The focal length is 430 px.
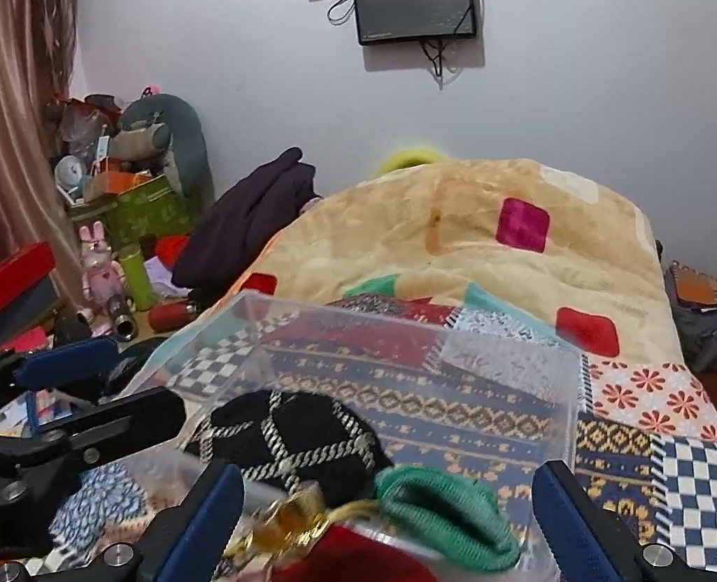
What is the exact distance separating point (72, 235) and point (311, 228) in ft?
4.592

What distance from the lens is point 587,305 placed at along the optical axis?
552mm

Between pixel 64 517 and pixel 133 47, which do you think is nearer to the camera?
pixel 64 517

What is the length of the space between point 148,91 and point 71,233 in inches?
28.78

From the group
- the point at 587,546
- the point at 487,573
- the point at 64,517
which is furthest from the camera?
the point at 64,517

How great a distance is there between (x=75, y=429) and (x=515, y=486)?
0.249m

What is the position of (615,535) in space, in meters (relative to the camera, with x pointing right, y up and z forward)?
(0.053, -0.049, 0.067)

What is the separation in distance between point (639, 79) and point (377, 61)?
0.910 meters

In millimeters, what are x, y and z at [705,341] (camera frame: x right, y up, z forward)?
(1075, -111, 1024)

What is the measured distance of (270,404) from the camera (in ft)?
0.936

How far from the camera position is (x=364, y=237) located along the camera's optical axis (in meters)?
0.767

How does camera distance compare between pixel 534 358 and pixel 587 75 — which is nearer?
pixel 534 358

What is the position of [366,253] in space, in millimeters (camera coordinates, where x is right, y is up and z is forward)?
(13, 65, 742)

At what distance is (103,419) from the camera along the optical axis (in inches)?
4.69

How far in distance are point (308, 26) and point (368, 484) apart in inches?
64.30

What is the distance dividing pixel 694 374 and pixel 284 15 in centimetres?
192.0

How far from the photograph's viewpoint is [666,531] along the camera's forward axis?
0.633ft

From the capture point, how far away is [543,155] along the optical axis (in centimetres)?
137.6

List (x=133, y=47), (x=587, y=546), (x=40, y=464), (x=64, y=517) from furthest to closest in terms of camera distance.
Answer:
(x=133, y=47) > (x=64, y=517) > (x=40, y=464) > (x=587, y=546)

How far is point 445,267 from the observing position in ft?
2.062

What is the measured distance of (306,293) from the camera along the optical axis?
711mm

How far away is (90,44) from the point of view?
1685 millimetres

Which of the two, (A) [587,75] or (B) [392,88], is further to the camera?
(B) [392,88]
